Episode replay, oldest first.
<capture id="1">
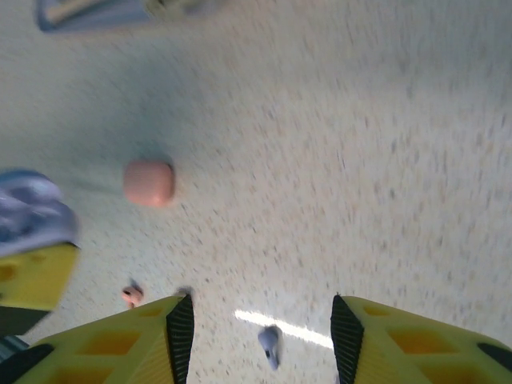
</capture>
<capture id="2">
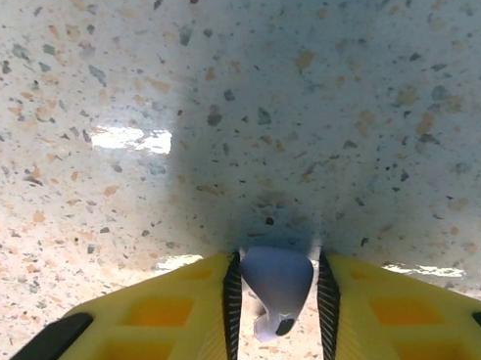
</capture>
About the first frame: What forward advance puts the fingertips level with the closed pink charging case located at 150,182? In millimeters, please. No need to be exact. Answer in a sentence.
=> Measured along the approach axis, the fingertips are short of the closed pink charging case located at 150,182 by 206 millimetres.
